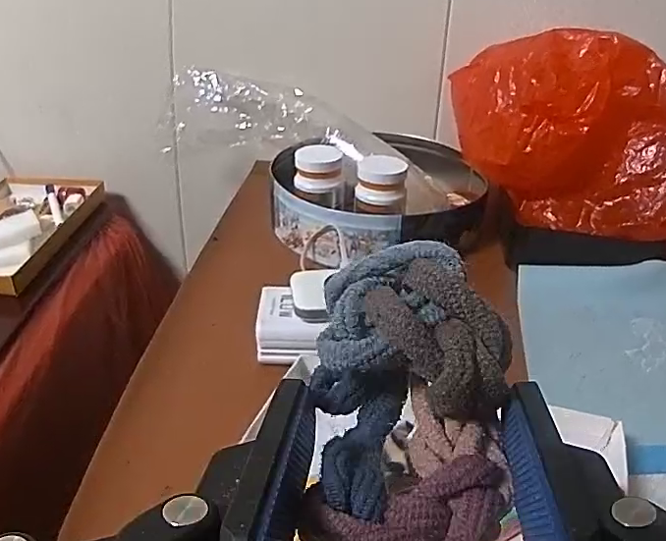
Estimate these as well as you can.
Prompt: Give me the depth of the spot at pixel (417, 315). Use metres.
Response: 0.112 m

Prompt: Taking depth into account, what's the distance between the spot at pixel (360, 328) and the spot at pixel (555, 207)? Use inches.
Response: 23.3 in

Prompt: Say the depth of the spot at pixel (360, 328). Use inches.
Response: 4.5 in

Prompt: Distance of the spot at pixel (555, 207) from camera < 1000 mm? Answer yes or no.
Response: yes

